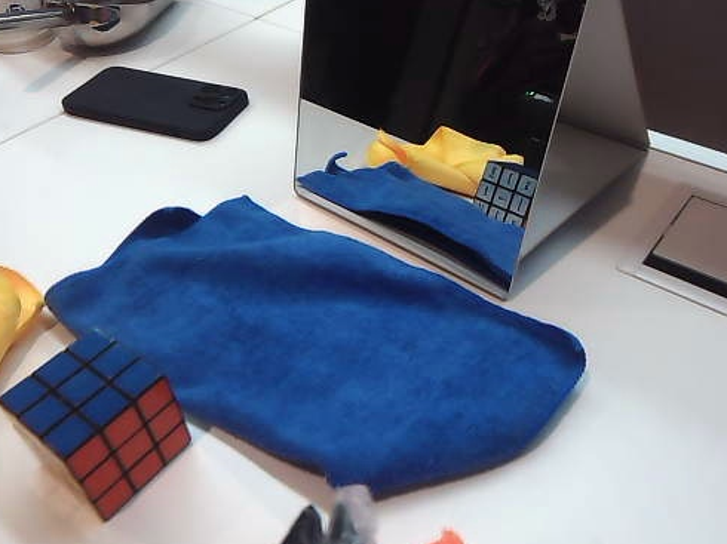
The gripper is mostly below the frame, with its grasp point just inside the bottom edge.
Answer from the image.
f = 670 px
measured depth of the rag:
16.2 inches
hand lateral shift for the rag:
left: 1.7 inches
